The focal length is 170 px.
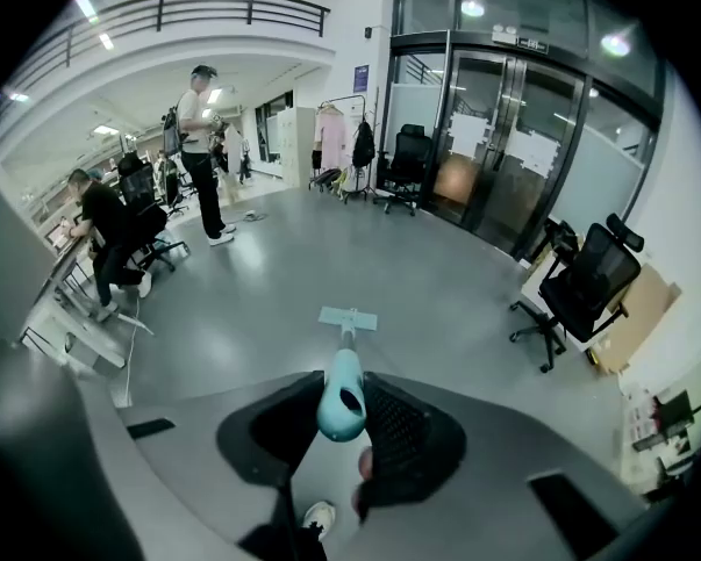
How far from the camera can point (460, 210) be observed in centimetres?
220.6

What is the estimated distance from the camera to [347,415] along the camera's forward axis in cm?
8.1

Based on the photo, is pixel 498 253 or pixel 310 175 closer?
pixel 498 253

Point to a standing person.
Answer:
(200,139)

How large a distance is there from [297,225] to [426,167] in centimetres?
196.3

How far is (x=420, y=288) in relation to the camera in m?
1.283

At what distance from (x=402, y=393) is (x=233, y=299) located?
1.324m

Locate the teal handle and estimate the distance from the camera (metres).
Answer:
[341, 411], 0.082 metres

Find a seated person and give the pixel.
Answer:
[100, 225]

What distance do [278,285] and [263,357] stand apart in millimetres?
541

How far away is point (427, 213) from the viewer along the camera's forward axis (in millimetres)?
2568

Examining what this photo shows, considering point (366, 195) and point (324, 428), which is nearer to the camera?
point (324, 428)

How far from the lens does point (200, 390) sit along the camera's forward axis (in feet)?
2.086

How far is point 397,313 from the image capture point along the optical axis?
109.8cm

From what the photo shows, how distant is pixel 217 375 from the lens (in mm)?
713

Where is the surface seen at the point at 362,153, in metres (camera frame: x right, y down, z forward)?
(0.151, -1.660, 2.015)

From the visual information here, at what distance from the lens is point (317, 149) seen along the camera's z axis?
95.76 inches

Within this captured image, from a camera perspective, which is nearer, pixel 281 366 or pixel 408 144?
pixel 281 366

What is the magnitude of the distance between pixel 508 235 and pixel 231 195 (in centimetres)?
459.7

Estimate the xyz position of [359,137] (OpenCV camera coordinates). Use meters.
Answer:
(0.120, -1.859, 1.921)
